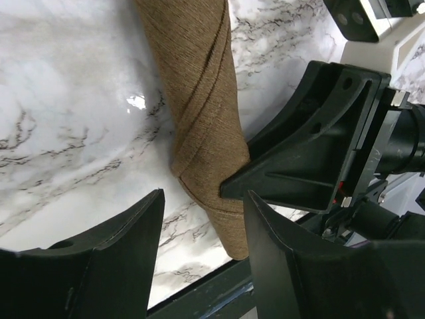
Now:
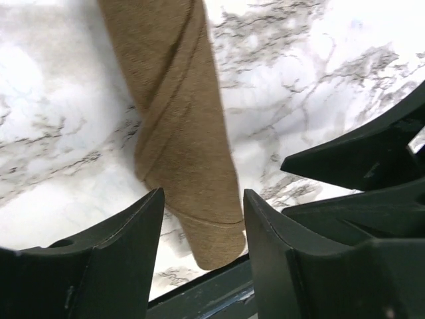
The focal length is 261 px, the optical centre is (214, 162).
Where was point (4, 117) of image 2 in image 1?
[30, 131]
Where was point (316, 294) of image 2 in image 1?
on the gripper
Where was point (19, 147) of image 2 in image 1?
[44, 160]
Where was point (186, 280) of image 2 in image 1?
[199, 276]
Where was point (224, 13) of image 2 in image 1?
[236, 18]
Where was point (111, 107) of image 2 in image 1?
[132, 115]
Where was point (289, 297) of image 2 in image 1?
on the gripper
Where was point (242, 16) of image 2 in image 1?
[253, 21]
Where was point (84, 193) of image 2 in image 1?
[106, 201]
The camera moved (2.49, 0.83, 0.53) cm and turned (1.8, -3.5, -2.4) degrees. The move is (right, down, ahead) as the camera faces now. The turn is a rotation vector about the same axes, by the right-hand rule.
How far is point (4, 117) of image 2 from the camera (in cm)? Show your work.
In image 1: (30, 131)
Lens distortion: small
Without the rotation = (30, 131) rotated by (-1.8, 3.5, 2.4) degrees = (55, 133)
Shift in x = 55 - 4 = 51 px
Pixels from centre = 55 - 214 = -159 px
Depth = (focal length · move right - pixels from centre · move ahead) / shift = (261 · 2.49 - (-159) · 0.53) / 51 = (649.89 - (-84.27)) / 51 = 734.16 / 51 = 14.4 cm
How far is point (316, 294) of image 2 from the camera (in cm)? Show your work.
In image 1: it moves with the camera, so can't triangulate
Depth by eye ≈ 5.4 cm
